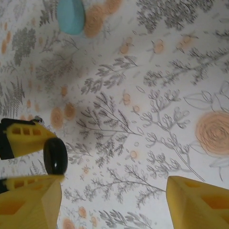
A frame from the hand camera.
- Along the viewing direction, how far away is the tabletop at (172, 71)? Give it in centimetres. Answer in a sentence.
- The depth of the tabletop at (172, 71) is 19.1 cm.
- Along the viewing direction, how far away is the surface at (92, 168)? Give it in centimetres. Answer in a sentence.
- The depth of the surface at (92, 168) is 27.4 cm.
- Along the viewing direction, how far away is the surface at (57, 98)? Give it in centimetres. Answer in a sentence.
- The depth of the surface at (57, 98) is 33.2 cm.
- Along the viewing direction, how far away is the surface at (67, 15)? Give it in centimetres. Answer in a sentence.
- The depth of the surface at (67, 15) is 26.9 cm.
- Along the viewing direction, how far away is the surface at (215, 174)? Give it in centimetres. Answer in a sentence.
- The depth of the surface at (215, 174) is 16.6 cm.
